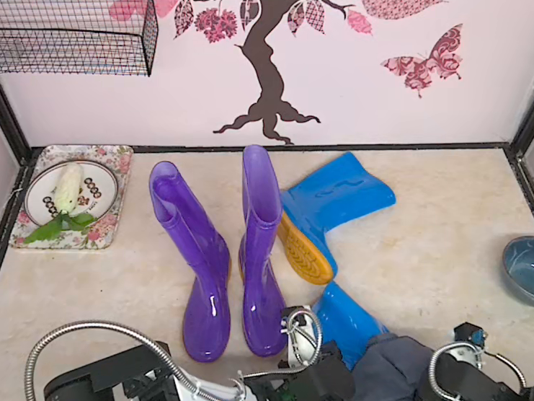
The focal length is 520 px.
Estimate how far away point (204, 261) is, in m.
0.882
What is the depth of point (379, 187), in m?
1.129
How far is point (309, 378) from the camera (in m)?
0.654
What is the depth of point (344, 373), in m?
0.685
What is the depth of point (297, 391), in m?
0.670
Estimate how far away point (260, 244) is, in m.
0.820
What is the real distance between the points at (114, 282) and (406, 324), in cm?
55.4
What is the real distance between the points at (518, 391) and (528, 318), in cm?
43.3
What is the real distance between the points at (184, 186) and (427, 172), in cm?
60.3
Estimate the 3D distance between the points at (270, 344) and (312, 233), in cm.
22.7
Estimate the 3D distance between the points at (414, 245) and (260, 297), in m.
0.358
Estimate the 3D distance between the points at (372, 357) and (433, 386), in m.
0.251
